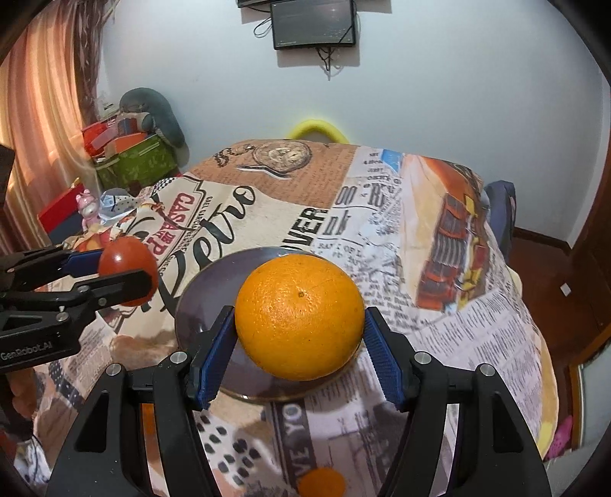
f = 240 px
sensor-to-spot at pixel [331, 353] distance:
9.3 centimeters.
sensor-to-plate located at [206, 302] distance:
24.5 centimeters.
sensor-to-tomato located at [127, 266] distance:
12.1 centimeters.
